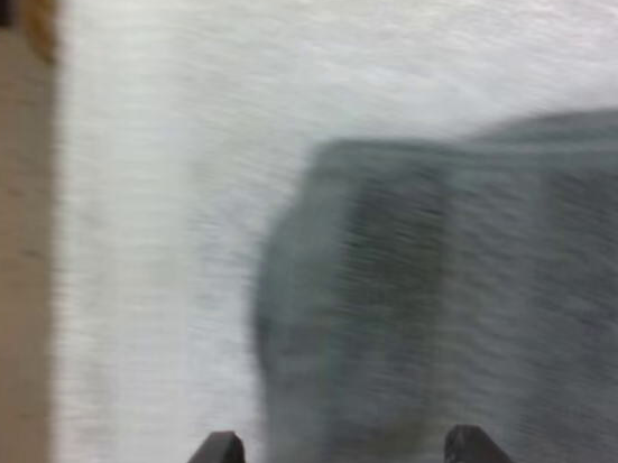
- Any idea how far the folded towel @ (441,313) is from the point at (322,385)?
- 0.037 meters
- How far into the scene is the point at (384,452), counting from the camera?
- 0.180 meters
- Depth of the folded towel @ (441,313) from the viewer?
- 0.175 meters
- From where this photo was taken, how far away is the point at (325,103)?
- 0.178 meters
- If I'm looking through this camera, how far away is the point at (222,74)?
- 0.183 meters
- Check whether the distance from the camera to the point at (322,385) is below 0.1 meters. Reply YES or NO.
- NO
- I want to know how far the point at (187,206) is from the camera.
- 0.187 meters
